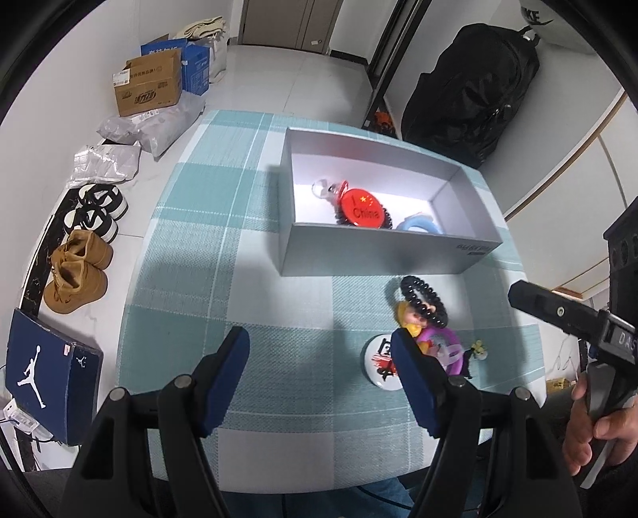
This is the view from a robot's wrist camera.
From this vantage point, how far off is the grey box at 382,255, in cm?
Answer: 16.3 centimeters
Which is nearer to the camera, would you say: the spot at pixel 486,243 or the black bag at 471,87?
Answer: the spot at pixel 486,243
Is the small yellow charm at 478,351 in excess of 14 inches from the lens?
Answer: no
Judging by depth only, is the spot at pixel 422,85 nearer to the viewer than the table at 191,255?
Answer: no
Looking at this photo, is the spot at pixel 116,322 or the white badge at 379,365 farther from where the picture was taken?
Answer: the spot at pixel 116,322
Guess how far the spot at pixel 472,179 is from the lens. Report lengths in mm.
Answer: 319 millimeters
